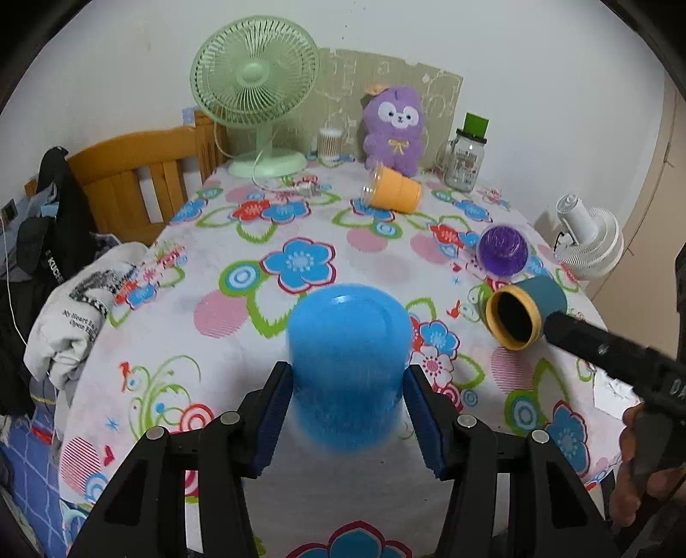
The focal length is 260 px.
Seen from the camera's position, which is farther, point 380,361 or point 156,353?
point 156,353

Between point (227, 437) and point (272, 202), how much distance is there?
38.5cm

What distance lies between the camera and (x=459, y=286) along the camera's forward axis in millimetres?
293

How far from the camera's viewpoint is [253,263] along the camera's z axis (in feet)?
0.927

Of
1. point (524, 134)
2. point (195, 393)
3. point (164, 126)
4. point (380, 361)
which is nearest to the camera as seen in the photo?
point (380, 361)

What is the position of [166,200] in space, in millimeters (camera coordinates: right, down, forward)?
(-504, -279, 580)

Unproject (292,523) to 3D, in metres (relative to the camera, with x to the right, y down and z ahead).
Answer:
(-0.034, 0.143, 0.120)

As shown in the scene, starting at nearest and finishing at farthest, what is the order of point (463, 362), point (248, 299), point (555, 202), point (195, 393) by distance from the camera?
point (195, 393) < point (463, 362) < point (248, 299) < point (555, 202)

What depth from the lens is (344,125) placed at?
21.07 inches

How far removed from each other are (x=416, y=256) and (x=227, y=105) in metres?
0.385

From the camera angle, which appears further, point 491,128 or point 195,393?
point 491,128

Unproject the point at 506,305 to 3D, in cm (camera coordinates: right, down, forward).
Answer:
(17.9, 0.7, 25.3)

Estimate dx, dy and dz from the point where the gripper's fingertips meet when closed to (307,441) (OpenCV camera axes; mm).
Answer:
(-26, 64, 33)

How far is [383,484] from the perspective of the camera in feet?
0.477

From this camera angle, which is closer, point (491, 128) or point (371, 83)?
point (371, 83)

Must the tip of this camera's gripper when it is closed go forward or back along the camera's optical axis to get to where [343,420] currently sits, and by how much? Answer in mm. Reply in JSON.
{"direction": "back", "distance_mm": 28}

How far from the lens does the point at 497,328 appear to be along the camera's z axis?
9.76 inches

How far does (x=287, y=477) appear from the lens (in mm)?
143

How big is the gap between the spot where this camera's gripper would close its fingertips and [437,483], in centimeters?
11.8

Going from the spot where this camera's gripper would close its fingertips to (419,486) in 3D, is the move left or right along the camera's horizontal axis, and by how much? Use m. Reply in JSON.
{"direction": "right", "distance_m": 0.052}

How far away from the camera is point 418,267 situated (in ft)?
1.010

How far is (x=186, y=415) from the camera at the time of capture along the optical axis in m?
0.160

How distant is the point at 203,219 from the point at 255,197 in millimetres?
96

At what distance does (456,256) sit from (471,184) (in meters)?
0.295

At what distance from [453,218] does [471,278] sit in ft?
0.534

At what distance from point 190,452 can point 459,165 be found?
0.620 metres

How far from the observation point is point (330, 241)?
1.065 ft
